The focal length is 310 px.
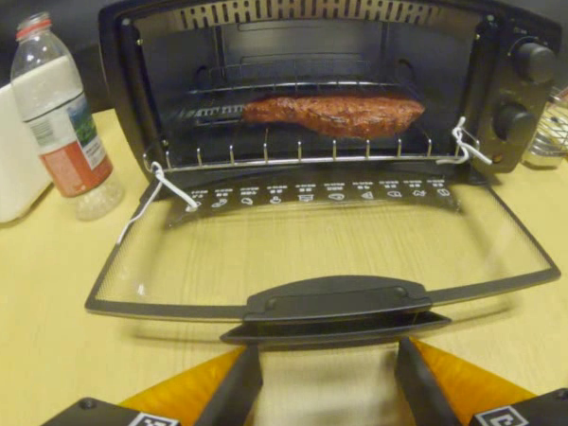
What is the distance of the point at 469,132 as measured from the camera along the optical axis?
213mm

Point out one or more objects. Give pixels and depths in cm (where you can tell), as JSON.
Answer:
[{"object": "table", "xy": [25, 326]}, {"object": "thin shiny metal wire rack", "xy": [298, 150]}, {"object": "dark plastic handle", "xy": [332, 302], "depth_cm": 14.2}, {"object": "oven", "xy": [328, 89]}, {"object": "clear shiny glass door", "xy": [318, 245]}, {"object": "clear plastic bottle", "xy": [58, 122]}]

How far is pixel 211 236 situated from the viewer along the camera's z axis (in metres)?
0.245

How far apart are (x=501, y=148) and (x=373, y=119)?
12.7cm

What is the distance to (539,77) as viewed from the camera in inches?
5.81

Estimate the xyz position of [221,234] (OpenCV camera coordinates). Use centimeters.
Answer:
(-5.2, 2.0, 24.6)

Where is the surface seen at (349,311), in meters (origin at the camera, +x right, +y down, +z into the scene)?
(0.031, 0.054, 0.135)

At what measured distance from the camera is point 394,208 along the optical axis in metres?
0.246

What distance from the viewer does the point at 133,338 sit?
17.7cm

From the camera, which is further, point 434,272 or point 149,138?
point 149,138

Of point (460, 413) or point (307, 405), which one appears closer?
point (460, 413)

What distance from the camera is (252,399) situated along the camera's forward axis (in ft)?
0.390

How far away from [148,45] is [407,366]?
287 millimetres

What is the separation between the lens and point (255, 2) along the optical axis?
0.489 feet

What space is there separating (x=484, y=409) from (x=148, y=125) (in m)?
0.289

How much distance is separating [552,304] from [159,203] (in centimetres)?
35.1

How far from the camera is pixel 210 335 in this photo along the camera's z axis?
0.177 meters

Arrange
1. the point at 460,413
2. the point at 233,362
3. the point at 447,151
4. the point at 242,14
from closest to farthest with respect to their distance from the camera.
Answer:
the point at 460,413 → the point at 233,362 → the point at 242,14 → the point at 447,151
